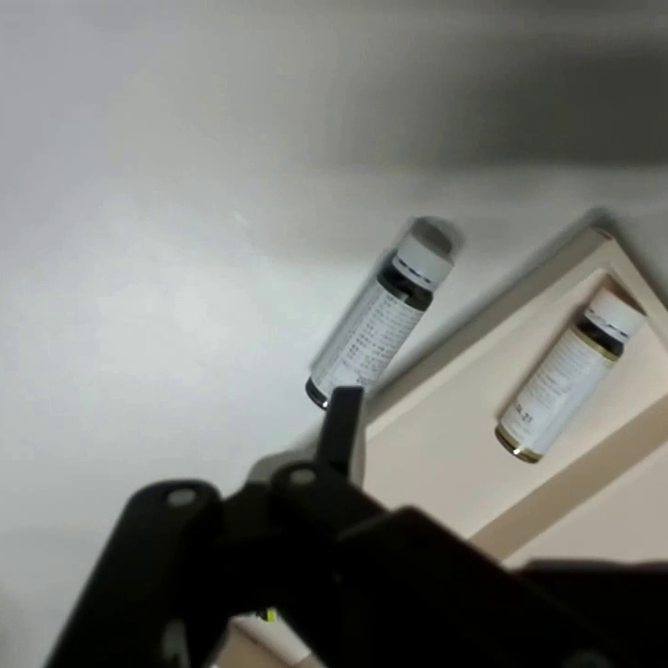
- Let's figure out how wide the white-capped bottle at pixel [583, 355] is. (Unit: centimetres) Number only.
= 2.4
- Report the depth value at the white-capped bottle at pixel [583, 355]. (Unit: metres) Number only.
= 0.274
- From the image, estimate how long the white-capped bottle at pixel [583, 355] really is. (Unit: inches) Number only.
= 3.0
